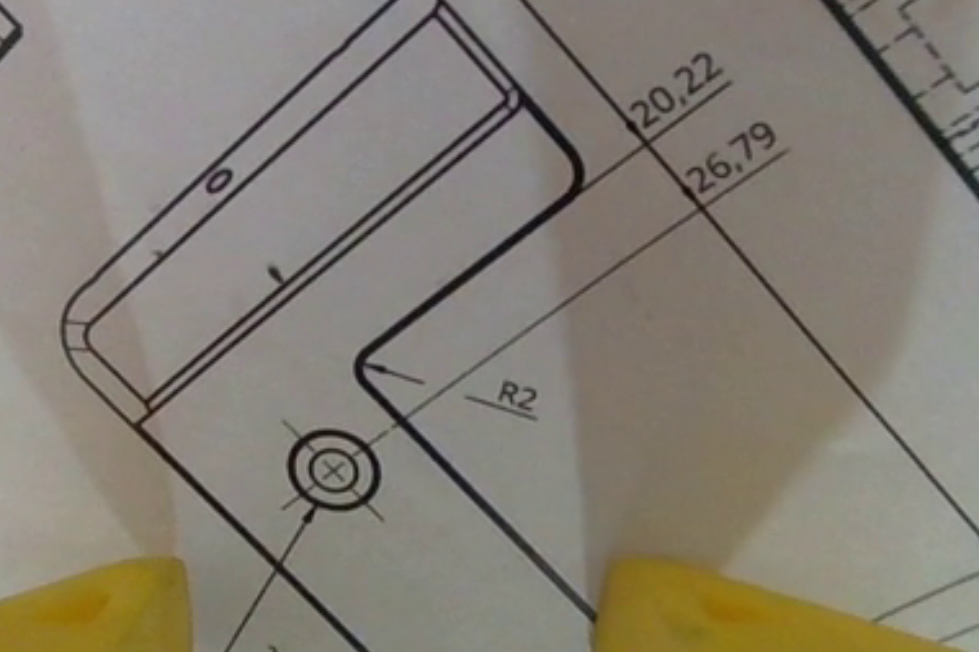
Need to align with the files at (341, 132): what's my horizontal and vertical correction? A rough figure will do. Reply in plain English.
The move is 0 cm to the left and 4 cm up.
